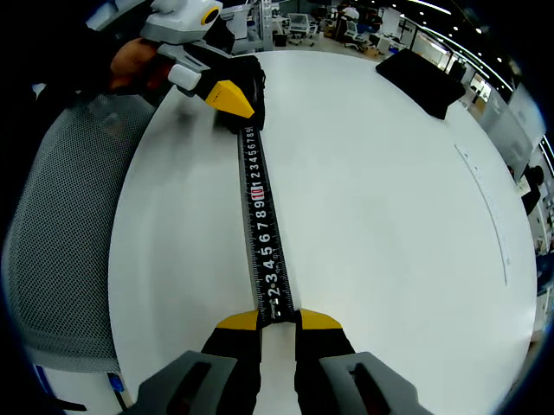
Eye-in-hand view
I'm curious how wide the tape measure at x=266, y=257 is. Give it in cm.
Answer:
Around 2.2 centimetres.
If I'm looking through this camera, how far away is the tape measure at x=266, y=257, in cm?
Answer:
Around 11.9 centimetres.
